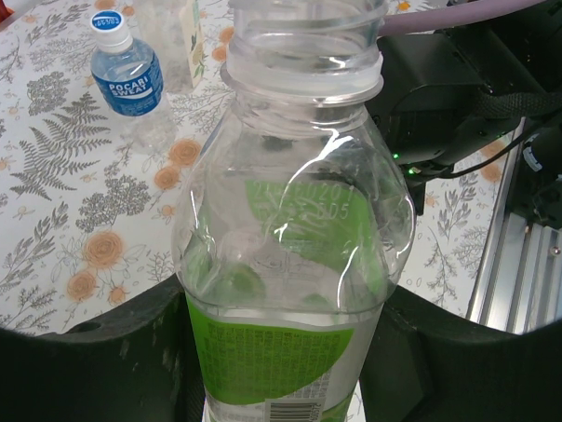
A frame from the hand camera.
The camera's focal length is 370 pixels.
When the green-labelled bottle seen at (291, 268) and the spot at (483, 29) are compared by distance to the camera, the closer is the green-labelled bottle seen at (291, 268).
Of the spot at (256, 258) and the spot at (15, 175), the camera is farther from the spot at (15, 175).
The distance between the camera and the spot at (381, 316) comes out to 93 millimeters.
The 3D distance between the green-labelled bottle seen at (291, 268) and the spot at (381, 316) comes to 30 millimeters.
